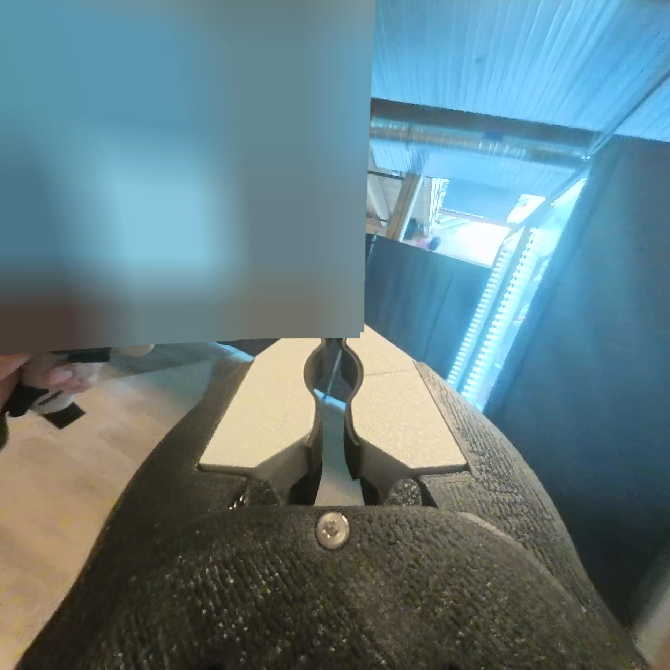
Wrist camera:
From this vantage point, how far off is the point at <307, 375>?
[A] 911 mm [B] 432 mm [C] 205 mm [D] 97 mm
[D]
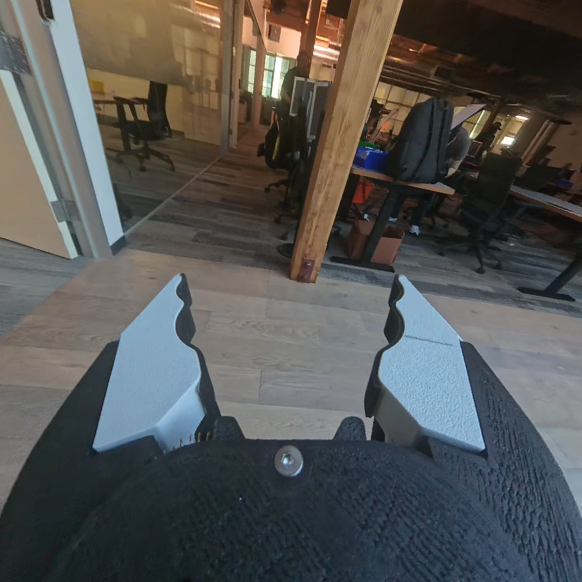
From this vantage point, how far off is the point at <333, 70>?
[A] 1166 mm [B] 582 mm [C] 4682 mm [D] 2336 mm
[C]
